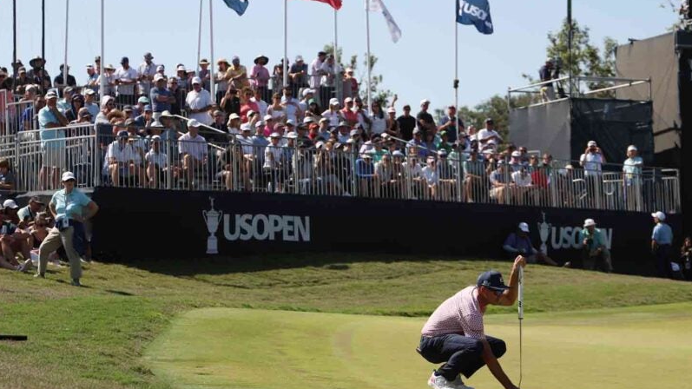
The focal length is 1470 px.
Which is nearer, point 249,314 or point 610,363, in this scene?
point 610,363

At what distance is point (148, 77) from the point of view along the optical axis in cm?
3464

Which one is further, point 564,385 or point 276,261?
point 276,261

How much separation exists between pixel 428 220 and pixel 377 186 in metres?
1.59

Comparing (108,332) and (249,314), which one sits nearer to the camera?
(108,332)

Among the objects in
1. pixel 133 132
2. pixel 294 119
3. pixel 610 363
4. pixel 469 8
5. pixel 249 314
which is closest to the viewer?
pixel 610 363

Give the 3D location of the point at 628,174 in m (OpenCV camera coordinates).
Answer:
(7.01, -0.49, 36.60)

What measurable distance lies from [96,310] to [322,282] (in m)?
10.5

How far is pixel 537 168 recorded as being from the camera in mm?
35292

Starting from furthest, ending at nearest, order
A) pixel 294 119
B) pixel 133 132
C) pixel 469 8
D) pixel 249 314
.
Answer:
pixel 469 8 → pixel 294 119 → pixel 133 132 → pixel 249 314

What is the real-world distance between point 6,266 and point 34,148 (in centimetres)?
422

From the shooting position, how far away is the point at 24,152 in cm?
2887

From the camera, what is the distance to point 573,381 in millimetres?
15700

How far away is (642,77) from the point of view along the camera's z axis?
38.7 metres

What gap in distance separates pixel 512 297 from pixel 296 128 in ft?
57.7

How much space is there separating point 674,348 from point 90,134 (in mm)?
12664

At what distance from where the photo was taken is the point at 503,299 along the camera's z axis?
1406 centimetres

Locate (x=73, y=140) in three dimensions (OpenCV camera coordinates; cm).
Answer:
(-515, -103, 2788)

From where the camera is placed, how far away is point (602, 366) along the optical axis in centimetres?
1714

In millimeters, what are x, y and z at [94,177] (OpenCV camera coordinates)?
(-4769, -321, 27951)

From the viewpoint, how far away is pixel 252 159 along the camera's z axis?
30312 millimetres

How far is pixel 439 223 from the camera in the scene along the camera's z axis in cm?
3347

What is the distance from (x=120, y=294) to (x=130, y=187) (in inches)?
217
